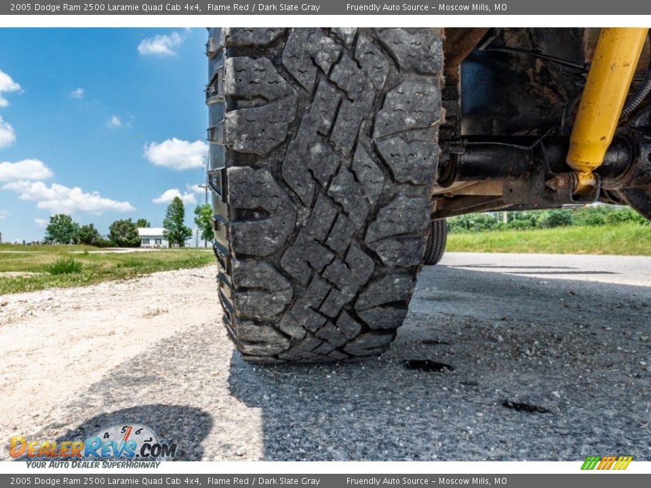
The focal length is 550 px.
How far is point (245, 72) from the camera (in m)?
0.69
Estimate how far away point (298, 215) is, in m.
0.73
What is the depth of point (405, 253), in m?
0.76
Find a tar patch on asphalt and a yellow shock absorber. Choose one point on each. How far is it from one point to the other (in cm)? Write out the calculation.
Tar patch on asphalt: at (426, 365), depth ~ 92.7 cm
Yellow shock absorber: at (603, 101), depth ~ 79.3 cm
Offset in the image plane ~ 47.0 cm
Depth offset = 92.7 - 79.3 = 13.4 cm
Straight-line distance = sqrt(offset in the image plane**2 + depth offset**2) = sqrt(47.0**2 + 13.4**2) = 48.9 cm
